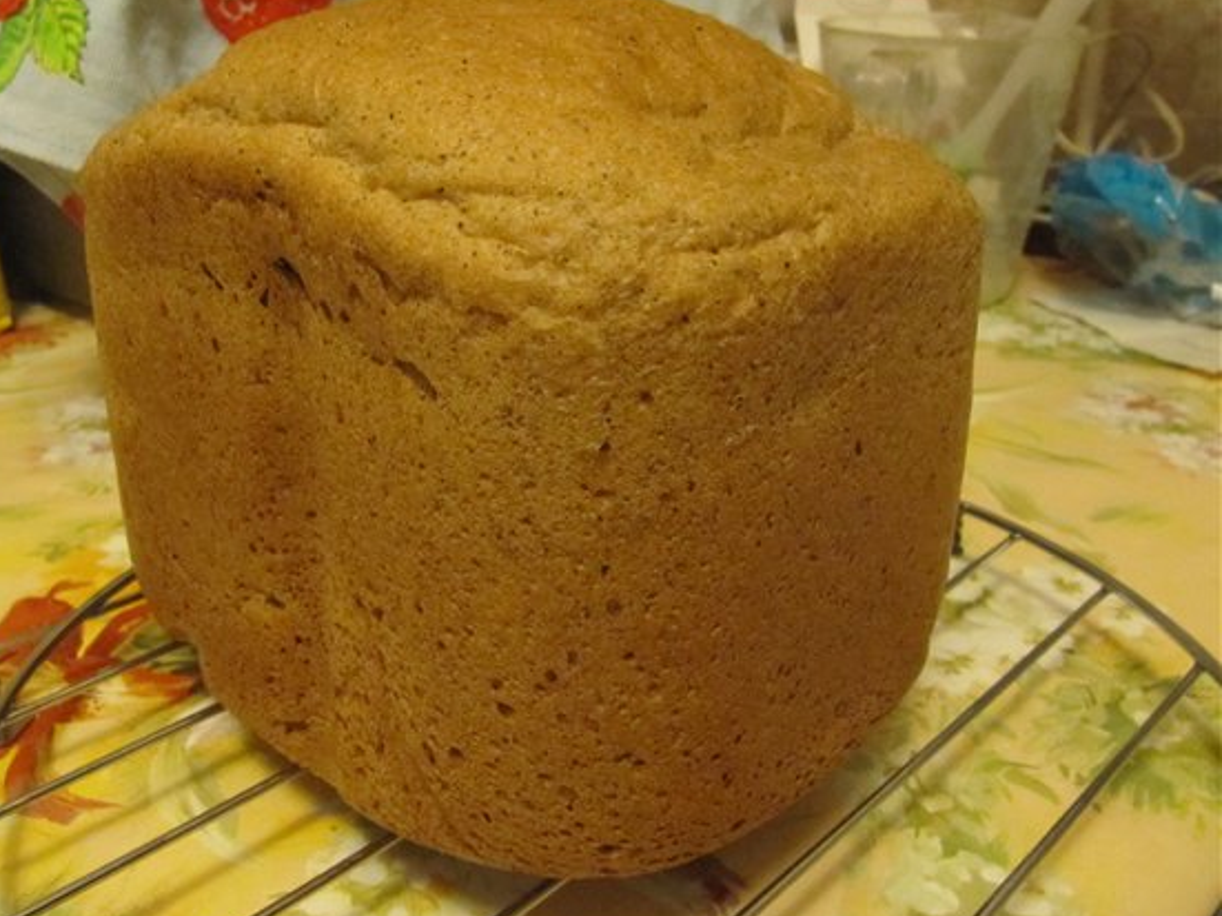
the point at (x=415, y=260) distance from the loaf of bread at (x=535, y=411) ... 35 millimetres.
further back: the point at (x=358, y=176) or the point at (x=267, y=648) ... The point at (x=267, y=648).
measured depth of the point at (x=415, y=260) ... 303 millimetres.
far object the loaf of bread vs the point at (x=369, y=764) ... The point at (x=369, y=764).
